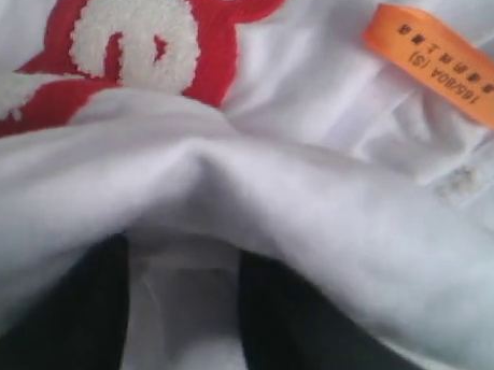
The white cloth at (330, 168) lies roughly 4.1 cm from the fingertips.
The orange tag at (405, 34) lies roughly 8.6 cm from the fingertips.
